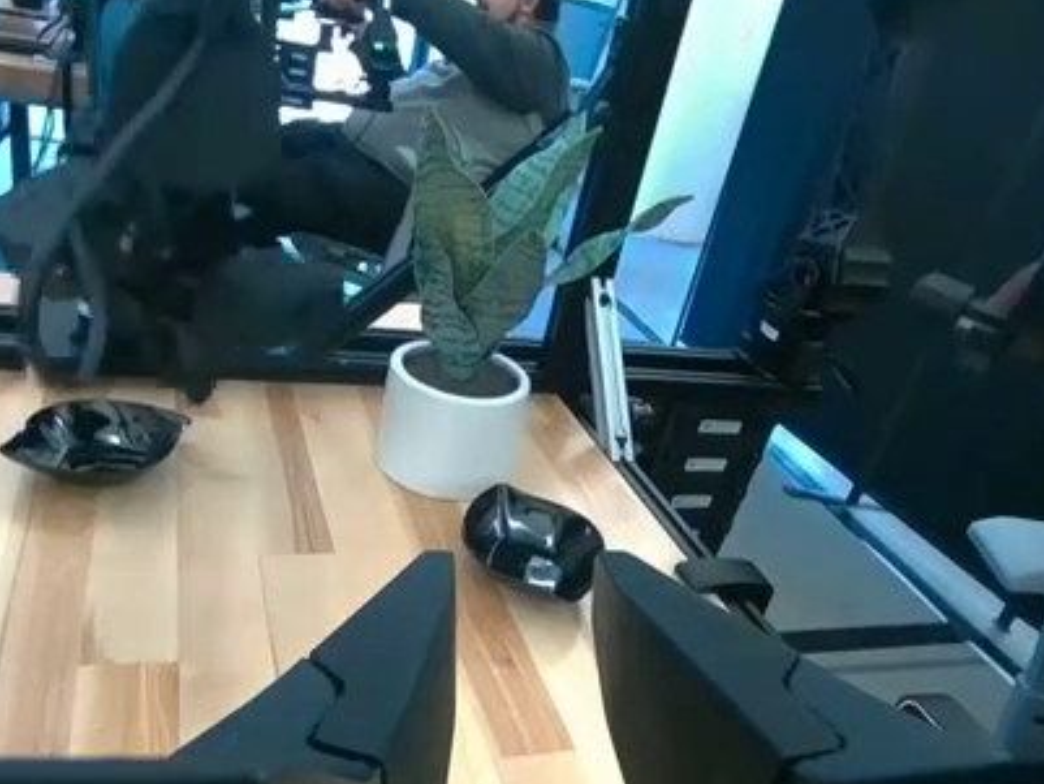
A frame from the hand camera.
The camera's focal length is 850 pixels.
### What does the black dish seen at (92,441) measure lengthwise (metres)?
Around 0.094 metres long.

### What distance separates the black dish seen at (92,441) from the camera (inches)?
Maybe 19.2 inches.

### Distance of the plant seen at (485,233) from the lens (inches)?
Close to 19.3 inches.

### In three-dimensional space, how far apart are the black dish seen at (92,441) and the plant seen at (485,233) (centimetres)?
25.8 centimetres or so.

